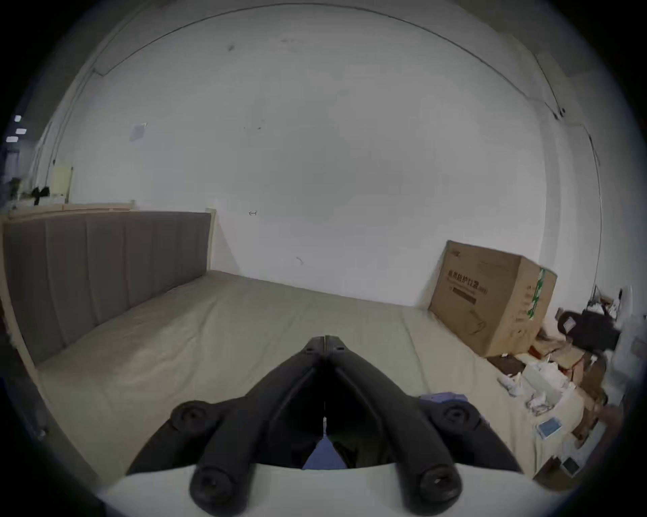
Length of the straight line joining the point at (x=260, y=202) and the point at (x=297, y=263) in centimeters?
About 42.7cm.

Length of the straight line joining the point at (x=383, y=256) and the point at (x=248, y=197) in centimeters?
About 89.0cm.

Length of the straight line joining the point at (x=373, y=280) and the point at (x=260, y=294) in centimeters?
About 66.8cm.

